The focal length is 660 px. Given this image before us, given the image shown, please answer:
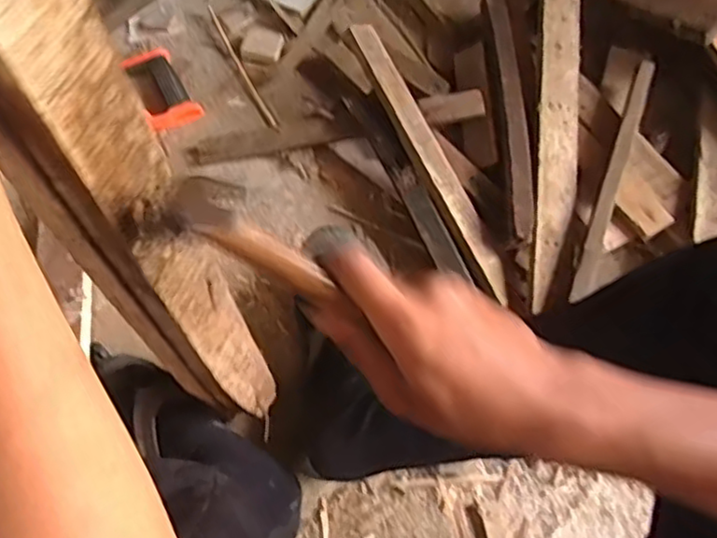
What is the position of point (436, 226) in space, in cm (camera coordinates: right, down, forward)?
(8.8, -5.1, 79.7)

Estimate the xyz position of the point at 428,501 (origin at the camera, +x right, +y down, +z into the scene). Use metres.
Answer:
(0.072, 0.251, 0.768)

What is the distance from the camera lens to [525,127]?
82.3cm

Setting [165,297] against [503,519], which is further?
[503,519]

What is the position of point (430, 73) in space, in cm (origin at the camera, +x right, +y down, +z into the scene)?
(9.6, -26.8, 91.0)

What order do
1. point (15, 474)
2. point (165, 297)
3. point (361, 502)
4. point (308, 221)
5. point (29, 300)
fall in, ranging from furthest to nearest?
point (308, 221)
point (361, 502)
point (165, 297)
point (29, 300)
point (15, 474)

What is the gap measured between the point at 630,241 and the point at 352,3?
0.489 m

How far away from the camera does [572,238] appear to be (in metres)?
0.820

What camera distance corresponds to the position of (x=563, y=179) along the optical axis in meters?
0.818

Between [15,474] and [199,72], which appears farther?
[199,72]

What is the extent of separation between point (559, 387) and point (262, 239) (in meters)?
0.165

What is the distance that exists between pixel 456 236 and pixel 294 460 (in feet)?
1.020

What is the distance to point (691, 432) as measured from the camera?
0.346 meters

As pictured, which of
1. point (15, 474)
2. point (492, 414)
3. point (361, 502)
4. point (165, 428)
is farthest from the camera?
point (361, 502)

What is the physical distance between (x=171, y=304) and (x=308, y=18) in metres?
0.621

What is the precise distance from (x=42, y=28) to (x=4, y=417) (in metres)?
0.156

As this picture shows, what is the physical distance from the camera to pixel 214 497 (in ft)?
1.658

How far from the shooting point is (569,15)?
2.858 ft

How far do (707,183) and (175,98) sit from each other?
66.7 cm

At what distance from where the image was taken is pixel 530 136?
2.686 ft

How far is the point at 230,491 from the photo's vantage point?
54.8 cm

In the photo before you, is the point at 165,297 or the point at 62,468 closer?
the point at 62,468

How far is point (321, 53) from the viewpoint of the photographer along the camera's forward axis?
892mm
